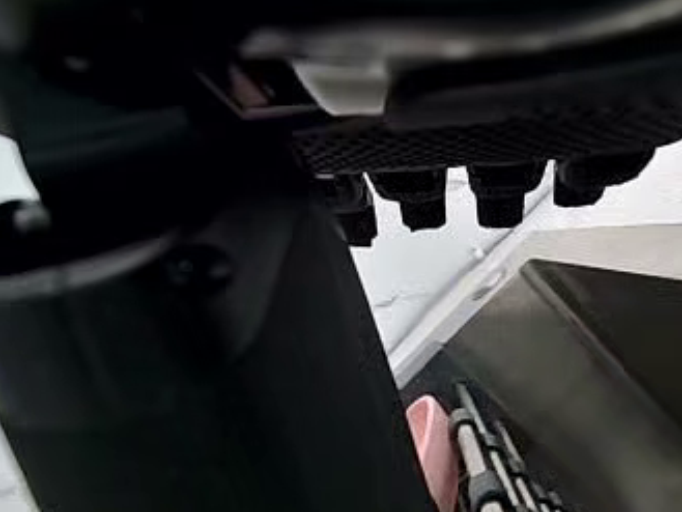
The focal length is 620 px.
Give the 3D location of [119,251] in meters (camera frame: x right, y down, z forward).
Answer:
(-0.016, 0.000, 0.050)

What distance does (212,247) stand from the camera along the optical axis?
5.1 cm

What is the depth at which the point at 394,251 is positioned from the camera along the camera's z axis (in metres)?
0.550

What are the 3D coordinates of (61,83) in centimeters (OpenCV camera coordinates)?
(-2.1, -1.3, 5.5)

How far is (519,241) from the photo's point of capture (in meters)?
0.544

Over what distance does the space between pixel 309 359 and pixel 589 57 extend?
0.035m

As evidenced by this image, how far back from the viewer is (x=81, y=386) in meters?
0.047

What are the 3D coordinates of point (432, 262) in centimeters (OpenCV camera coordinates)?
(8.1, 0.6, 54.9)

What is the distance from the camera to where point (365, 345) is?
2.51 inches

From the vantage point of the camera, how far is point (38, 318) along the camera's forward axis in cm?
4.7

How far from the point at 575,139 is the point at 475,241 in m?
0.483

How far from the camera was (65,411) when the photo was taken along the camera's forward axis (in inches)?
1.87

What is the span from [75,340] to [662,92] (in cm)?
5.3

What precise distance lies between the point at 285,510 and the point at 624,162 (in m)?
0.078

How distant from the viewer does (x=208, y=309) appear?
5.0 cm

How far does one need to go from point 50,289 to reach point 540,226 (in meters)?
0.530

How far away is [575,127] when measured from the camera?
68 millimetres

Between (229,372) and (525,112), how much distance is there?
38 millimetres
